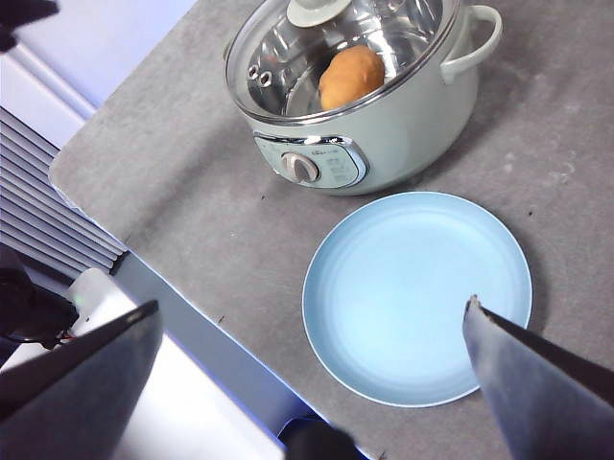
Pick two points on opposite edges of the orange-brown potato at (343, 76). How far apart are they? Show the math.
True size ~ 7.0 cm
Opposite edges: (318, 88), (381, 60)
Size in pixels = sqrt((381 - 318)**2 + (88 - 60)**2) = 69 px
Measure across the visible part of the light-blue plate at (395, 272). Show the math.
True size ~ 19.9 cm
Opposite edges: (345, 384), (483, 208)
Size in pixels = sqrt((483 - 345)**2 + (384 - 208)**2) = 224 px
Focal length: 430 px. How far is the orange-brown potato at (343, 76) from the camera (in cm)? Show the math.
Depth = focal length * true size / size in pixels = 430 * 7.0 / 69 = 43.6 cm
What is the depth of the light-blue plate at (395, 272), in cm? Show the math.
Depth = focal length * true size / size in pixels = 430 * 19.9 / 224 = 38.2 cm
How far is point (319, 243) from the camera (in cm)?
47.4
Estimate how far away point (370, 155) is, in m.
0.40
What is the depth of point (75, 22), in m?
1.31
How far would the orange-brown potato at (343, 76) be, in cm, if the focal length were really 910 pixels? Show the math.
Depth = focal length * true size / size in pixels = 910 * 7.0 / 69 = 92.3 cm
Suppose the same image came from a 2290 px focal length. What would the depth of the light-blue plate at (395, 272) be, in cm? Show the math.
Depth = focal length * true size / size in pixels = 2290 * 19.9 / 224 = 203.4 cm
